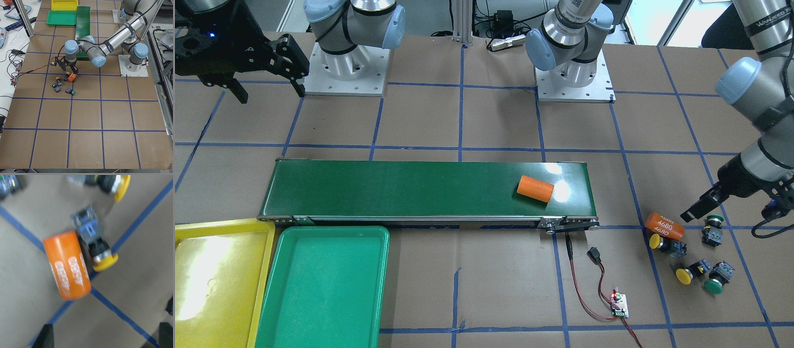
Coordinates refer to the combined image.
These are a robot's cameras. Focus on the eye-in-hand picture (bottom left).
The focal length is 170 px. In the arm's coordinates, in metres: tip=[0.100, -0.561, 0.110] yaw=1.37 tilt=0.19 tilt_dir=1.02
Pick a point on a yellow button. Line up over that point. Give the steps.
Yellow button: pixel (96, 244)
Where the gripper would land: (86, 288)
Error right in the image: about 0.011 m
Error up in the image: about 0.072 m
Image right, in the arm's axes = (cos(yaw), sin(yaw)) = (cos(1.37), sin(1.37)) = (0.199, 0.980)
Image up, in the arm's axes = (-sin(yaw), cos(yaw)) = (-0.980, 0.199)
Move = error right * image right + error up * image up = 0.011 * (0.199, 0.980) + 0.072 * (-0.980, 0.199) = (-0.068, 0.025) m
New position = tip + move = (0.100, -0.561) + (-0.068, 0.025) = (0.032, -0.536) m
Length of the move = sqrt((-0.068)^2 + 0.025^2) = 0.072 m
Lined up already (within 0.02 m)? 0.072 >= 0.02, so no
